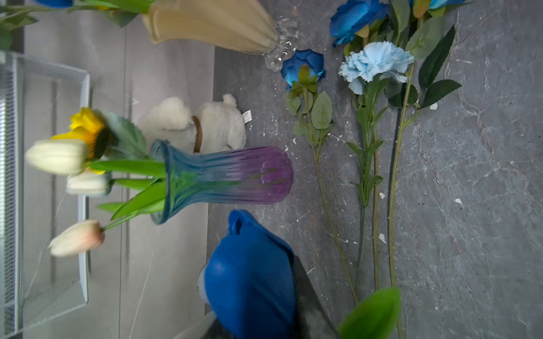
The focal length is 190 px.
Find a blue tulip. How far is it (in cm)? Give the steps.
Position in the image: (306, 57)
Edges: (280, 72), (323, 61)
Apparent size = sqrt((323 - 280)^2 + (72 - 61)^2) = 44 px
Real size ≈ 6.6 cm
Distance = focal length * real size / apparent size = 190 * 6.6 / 44 = 28.5 cm
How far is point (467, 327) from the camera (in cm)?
19.2
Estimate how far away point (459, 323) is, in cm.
19.6
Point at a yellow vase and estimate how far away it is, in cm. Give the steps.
Position in the image: (230, 24)
Edges: (146, 26), (273, 26)
Apparent size = 273 - 146 = 127 px
Real size ≈ 19.3 cm
Distance = focal length * real size / apparent size = 190 * 19.3 / 127 = 28.9 cm
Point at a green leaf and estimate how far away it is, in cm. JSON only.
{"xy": [430, 67], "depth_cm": 20.2}
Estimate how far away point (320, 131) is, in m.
0.300
